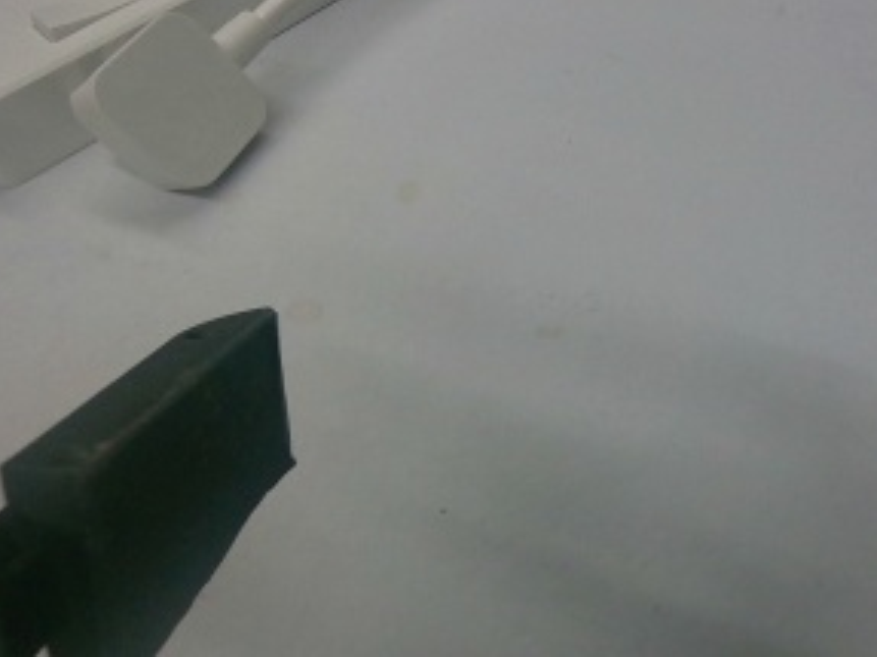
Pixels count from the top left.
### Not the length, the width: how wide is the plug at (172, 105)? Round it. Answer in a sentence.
The plug at (172, 105) measures 0.04 metres across.

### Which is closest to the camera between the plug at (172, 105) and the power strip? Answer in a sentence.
Of the plug at (172, 105) and the power strip, the camera is closer to the plug.

